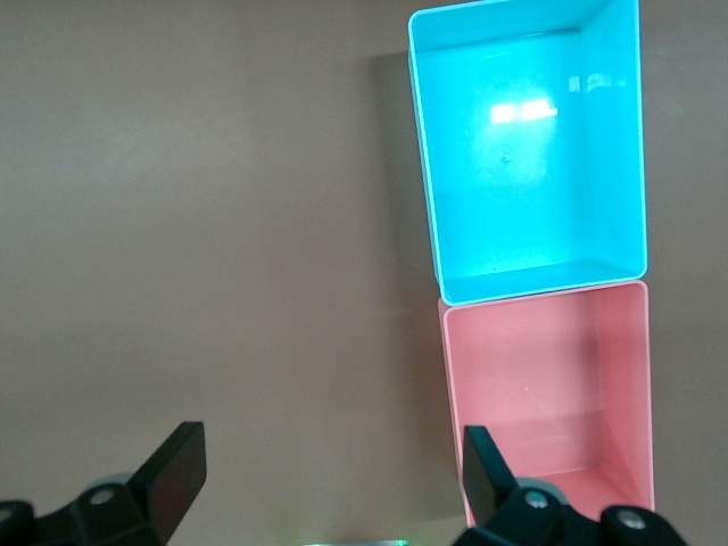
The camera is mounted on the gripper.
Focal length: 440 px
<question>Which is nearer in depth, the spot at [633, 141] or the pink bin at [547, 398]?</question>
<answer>The spot at [633, 141]</answer>
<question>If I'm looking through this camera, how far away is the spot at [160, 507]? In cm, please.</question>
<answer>11.8 centimeters</answer>
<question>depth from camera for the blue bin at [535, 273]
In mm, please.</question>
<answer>576 millimeters</answer>
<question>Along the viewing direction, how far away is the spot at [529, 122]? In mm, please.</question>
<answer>574 millimeters</answer>
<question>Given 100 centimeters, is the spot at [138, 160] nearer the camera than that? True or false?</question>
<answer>True</answer>
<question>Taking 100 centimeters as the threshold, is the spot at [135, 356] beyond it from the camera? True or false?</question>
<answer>False</answer>
